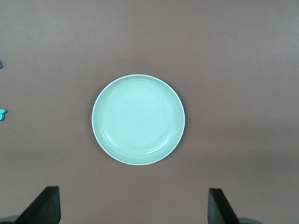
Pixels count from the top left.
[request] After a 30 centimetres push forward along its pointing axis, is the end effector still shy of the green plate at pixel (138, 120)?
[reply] yes
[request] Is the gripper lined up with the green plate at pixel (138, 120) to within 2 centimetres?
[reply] no
